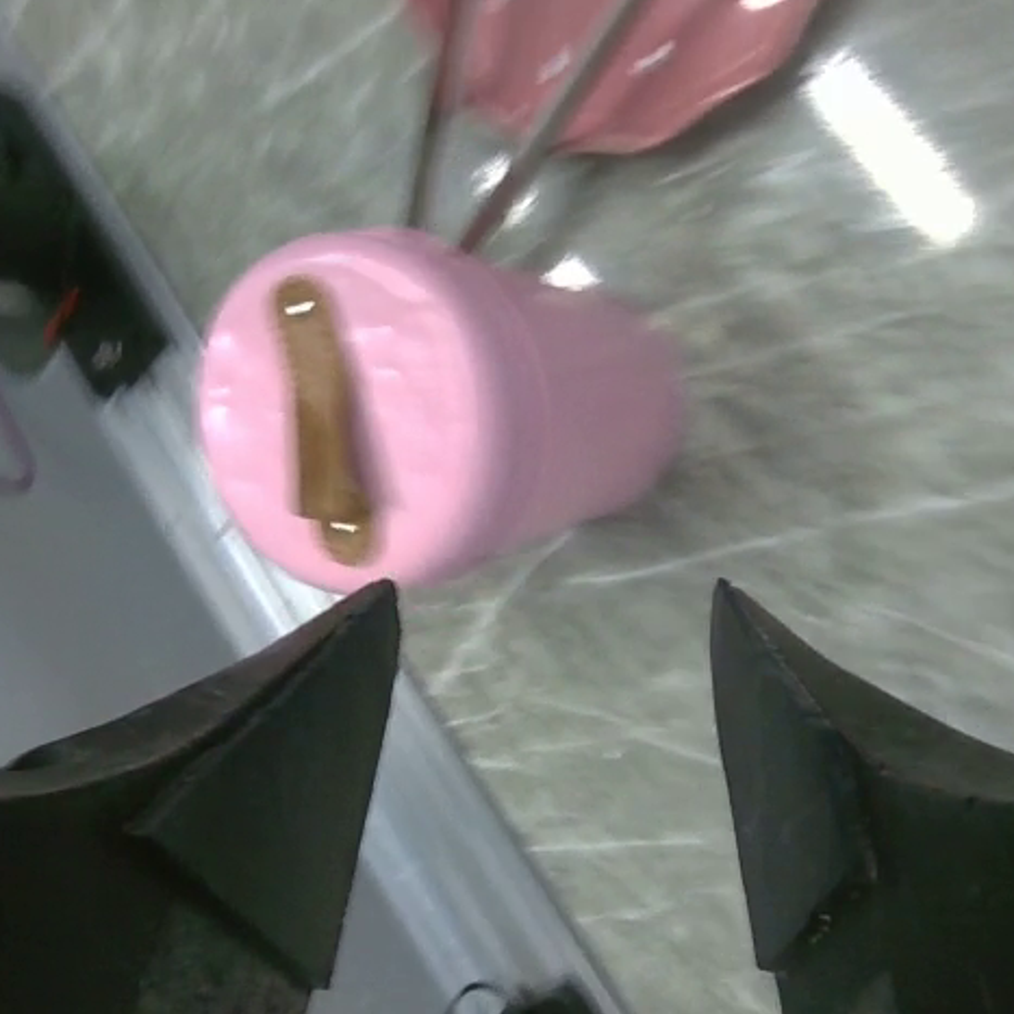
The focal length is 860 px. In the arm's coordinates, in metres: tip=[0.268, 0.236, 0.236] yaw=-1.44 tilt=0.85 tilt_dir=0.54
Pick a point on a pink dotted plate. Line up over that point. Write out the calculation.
Pink dotted plate: at (706, 40)
Where the gripper would land: (798, 486)
Gap right in the picture ≈ -0.037 m
Gap up in the picture ≈ 0.175 m
Picture right, in the arm's axes = (cos(yaw), sin(yaw)) = (cos(-1.44), sin(-1.44)) = (0.130, -0.991)
Picture up, in the arm's axes = (-sin(yaw), cos(yaw)) = (0.991, 0.130)
Move = gap right * picture right + gap up * picture up = -0.037 * (0.130, -0.991) + 0.175 * (0.991, 0.130) = (0.169, 0.059) m
Target = tip + move = (0.268, 0.236) + (0.169, 0.059) = (0.437, 0.295) m
Length of the move = sqrt(0.169^2 + 0.059^2) = 0.179 m
Already lined up (within 0.02 m)? 0.179 >= 0.02, so no
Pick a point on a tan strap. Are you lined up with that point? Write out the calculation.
Tan strap: at (331, 496)
Where the gripper would land: (798, 486)
Gap right in the picture ≈ -0.093 m
Gap up in the picture ≈ 0.009 m
Picture right, in the arm's axes = (cos(yaw), sin(yaw)) = (cos(-1.44), sin(-1.44)) = (0.130, -0.991)
Picture up, in the arm's axes = (-sin(yaw), cos(yaw)) = (0.991, 0.130)
Move = gap right * picture right + gap up * picture up = -0.093 * (0.130, -0.991) + 0.009 * (0.991, 0.130) = (-0.003, 0.093) m
Target = tip + move = (0.268, 0.236) + (-0.003, 0.093) = (0.265, 0.329) m
Length of the move = sqrt((-0.003)^2 + 0.093^2) = 0.093 m
Lined up (within 0.02 m)? 0.093 >= 0.02, so no
